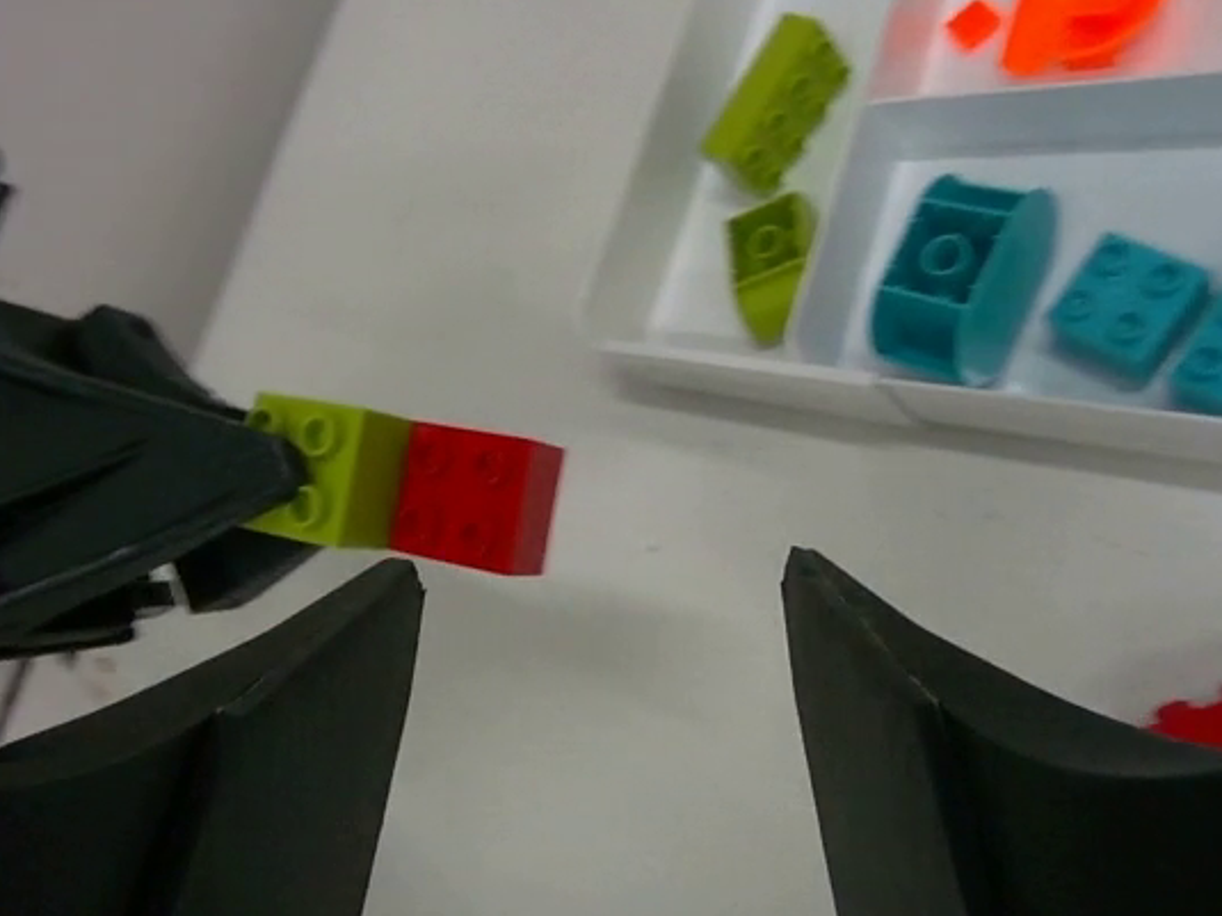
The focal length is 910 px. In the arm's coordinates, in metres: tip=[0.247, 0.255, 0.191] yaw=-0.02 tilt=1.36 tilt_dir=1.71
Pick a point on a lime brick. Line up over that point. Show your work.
Lime brick: pixel (350, 448)
Going straight down, the gripper lands at: (944, 706)
Gap right in the image ≈ -0.064 m
Gap up in the image ≈ 0.039 m
Image right, in the arm's axes = (cos(yaw), sin(yaw)) = (cos(-0.02), sin(-0.02)) = (1.000, -0.020)
Image up, in the arm's axes = (-sin(yaw), cos(yaw)) = (0.020, 1.000)
Move = gap right × image right + gap up × image up = -0.064 × (1.000, -0.020) + 0.039 × (0.020, 1.000) = (-0.063, 0.040) m
Goal = tip + move = (0.247, 0.255) + (-0.063, 0.040) = (0.184, 0.295) m
Length of the move = √((-0.063)² + 0.040²) = 0.075 m
Lined up already (within 0.02 m)? 0.075 ≥ 0.02, so no
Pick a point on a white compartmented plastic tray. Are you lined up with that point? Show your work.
White compartmented plastic tray: pixel (1172, 147)
Going straight down, the gripper lands at: (944, 706)
Gap right in the image ≈ 0.100 m
Gap up in the image ≈ 0.156 m
Image right, in the arm's axes = (cos(yaw), sin(yaw)) = (cos(-0.02), sin(-0.02)) = (1.000, -0.020)
Image up, in the arm's axes = (-sin(yaw), cos(yaw)) = (0.020, 1.000)
Move = gap right × image right + gap up × image up = 0.100 × (1.000, -0.020) + 0.156 × (0.020, 1.000) = (0.103, 0.154) m
Goal = tip + move = (0.247, 0.255) + (0.103, 0.154) = (0.350, 0.409) m
Length of the move = √(0.103² + 0.154²) = 0.185 m
Lined up (within 0.02 m)? 0.185 ≥ 0.02, so no
